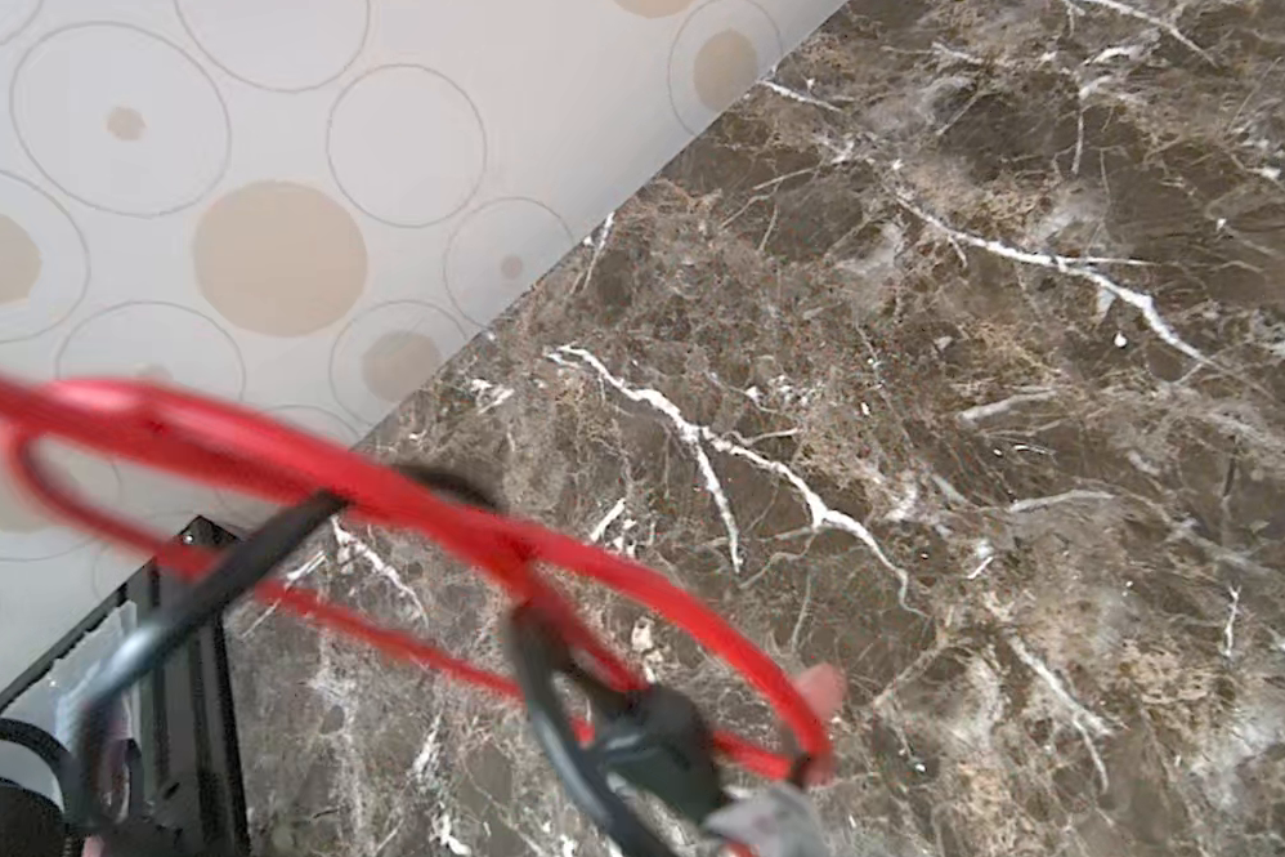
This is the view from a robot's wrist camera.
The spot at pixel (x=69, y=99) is 23.0 centimetres above the table.
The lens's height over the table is 32.9 centimetres.
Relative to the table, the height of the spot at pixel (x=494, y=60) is 10.0 centimetres.
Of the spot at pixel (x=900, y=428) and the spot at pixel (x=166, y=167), the spot at pixel (x=900, y=428) is lower.
